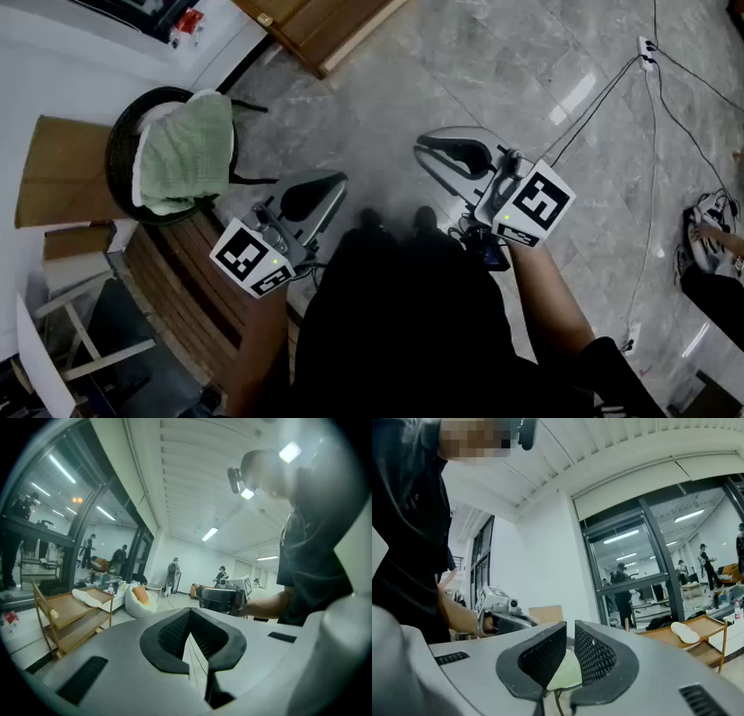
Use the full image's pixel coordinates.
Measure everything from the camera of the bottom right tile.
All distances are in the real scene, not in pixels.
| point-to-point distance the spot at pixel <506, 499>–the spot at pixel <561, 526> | 1.31 m |
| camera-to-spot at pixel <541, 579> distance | 1.52 m |
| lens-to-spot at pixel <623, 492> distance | 1.19 m |
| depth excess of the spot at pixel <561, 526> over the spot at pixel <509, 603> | 1.19 m |
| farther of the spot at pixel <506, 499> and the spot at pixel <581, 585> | The spot at pixel <506, 499> |
